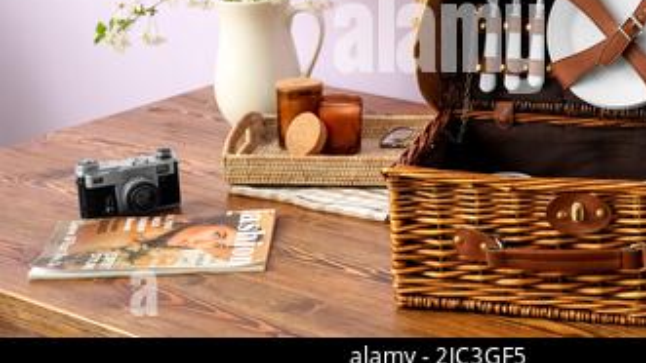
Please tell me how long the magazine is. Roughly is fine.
28 cm
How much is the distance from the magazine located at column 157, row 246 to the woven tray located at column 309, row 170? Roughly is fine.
24 cm
